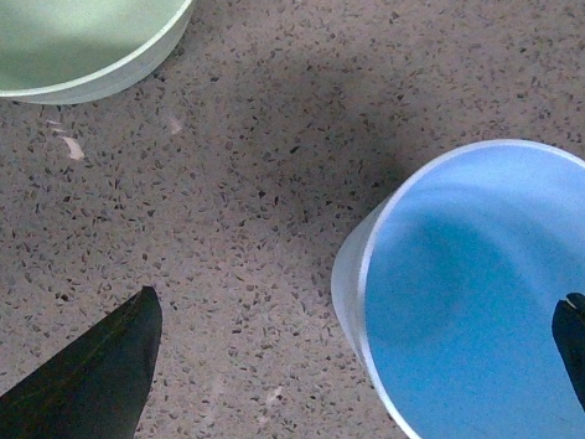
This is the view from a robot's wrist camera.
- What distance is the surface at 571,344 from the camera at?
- 9.5 centimetres
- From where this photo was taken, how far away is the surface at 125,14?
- 18.5 centimetres
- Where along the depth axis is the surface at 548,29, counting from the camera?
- 21.4 centimetres
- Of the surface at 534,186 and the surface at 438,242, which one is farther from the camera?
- the surface at 438,242
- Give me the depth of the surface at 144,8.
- 18.3 centimetres
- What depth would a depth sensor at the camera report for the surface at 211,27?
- 19.4 centimetres
